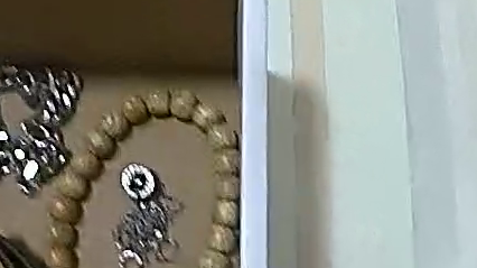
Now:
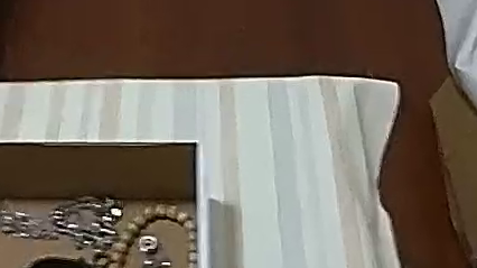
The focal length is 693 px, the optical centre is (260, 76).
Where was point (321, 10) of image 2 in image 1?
out of view
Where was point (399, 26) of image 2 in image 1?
out of view
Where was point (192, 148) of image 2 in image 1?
out of view
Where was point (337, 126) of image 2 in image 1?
out of view
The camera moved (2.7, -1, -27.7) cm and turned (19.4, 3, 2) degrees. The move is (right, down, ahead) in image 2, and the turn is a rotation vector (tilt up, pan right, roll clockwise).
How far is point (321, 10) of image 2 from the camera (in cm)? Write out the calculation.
Match in image 1: out of view, so can't triangulate
Depth by eye ≈ 129.8 cm
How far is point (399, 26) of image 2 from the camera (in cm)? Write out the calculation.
Match in image 1: out of view, so can't triangulate
Depth by eye ≈ 128.0 cm
